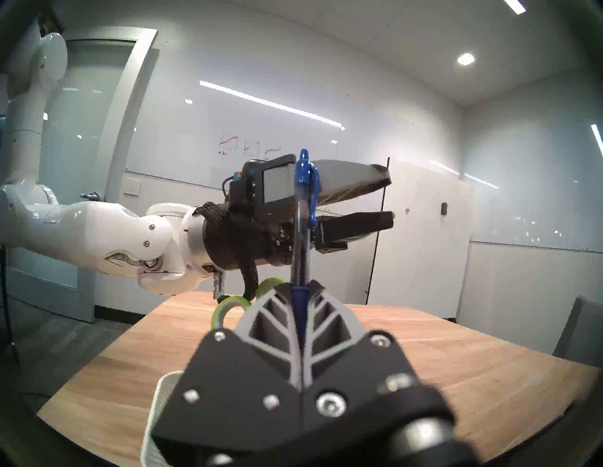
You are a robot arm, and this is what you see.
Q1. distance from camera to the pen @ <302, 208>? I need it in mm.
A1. Approx. 143 mm.

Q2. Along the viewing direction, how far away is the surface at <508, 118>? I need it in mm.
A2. Approx. 2100 mm.

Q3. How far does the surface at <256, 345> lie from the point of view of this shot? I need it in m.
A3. Approx. 0.076 m.

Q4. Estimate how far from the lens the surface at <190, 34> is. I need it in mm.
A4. Approx. 1740 mm.

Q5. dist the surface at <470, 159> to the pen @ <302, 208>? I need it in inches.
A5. Approx. 132.7 in.

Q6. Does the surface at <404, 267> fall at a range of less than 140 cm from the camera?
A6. No.

